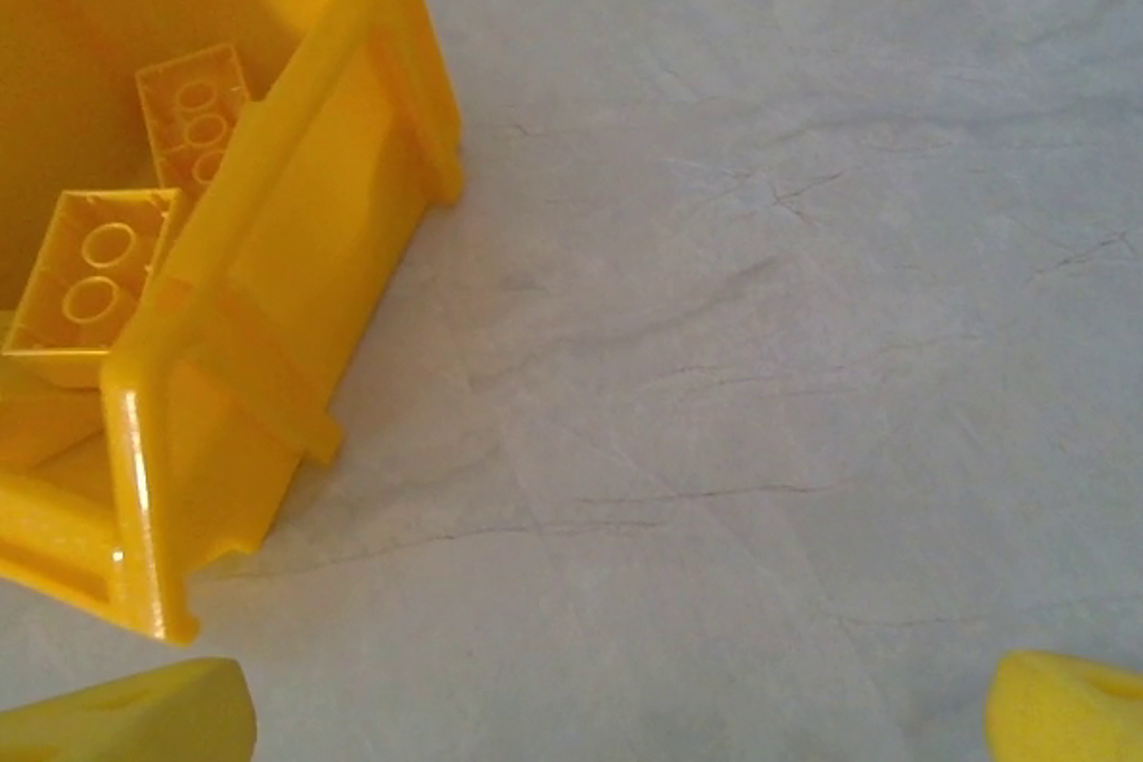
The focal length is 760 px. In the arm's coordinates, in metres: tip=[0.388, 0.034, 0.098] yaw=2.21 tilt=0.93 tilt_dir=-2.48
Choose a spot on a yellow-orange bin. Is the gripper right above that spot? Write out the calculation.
Yellow-orange bin: pixel (139, 476)
Spot straight below the gripper: (631, 739)
Gap right in the image ≈ -0.088 m
Gap up in the image ≈ 0.041 m
Image right, in the arm's axes = (cos(yaw), sin(yaw)) = (cos(2.21), sin(2.21)) = (-0.597, 0.803)
Image up, in the arm's axes = (-sin(yaw), cos(yaw)) = (-0.803, -0.597)
Move = gap right × image right + gap up × image up = -0.088 × (-0.597, 0.803) + 0.041 × (-0.803, -0.597) = (0.020, -0.095) m
Goal = tip + move = (0.388, 0.034) + (0.020, -0.095) = (0.408, -0.061) m
Distance to move = √(0.020² + (-0.095)²) = 0.097 m
Lined up (within 0.02 m)? 0.097 ≥ 0.02, so no
